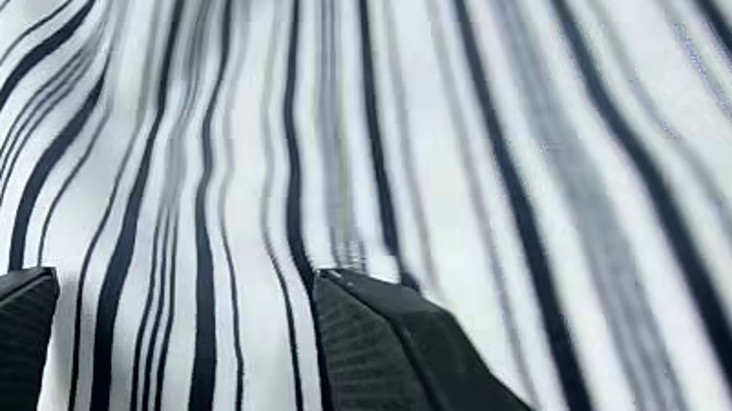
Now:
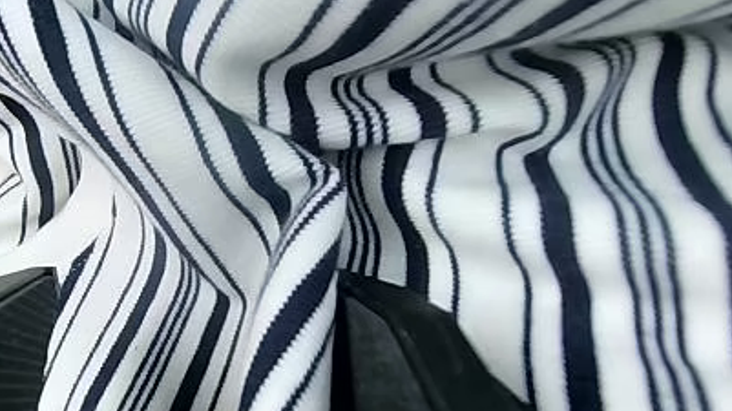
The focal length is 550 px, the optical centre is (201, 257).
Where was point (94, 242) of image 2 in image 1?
out of view
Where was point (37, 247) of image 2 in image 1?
out of view
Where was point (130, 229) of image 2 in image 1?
out of view
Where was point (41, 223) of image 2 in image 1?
out of view
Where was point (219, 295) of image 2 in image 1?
out of view
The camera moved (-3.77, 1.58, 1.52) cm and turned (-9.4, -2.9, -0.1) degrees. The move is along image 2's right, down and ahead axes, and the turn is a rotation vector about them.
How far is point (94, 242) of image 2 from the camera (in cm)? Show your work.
Match in image 1: out of view, so can't triangulate
Estimated depth ≈ 13.5 cm
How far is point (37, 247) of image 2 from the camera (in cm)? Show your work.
Match in image 1: out of view, so can't triangulate
Estimated depth ≈ 14.5 cm
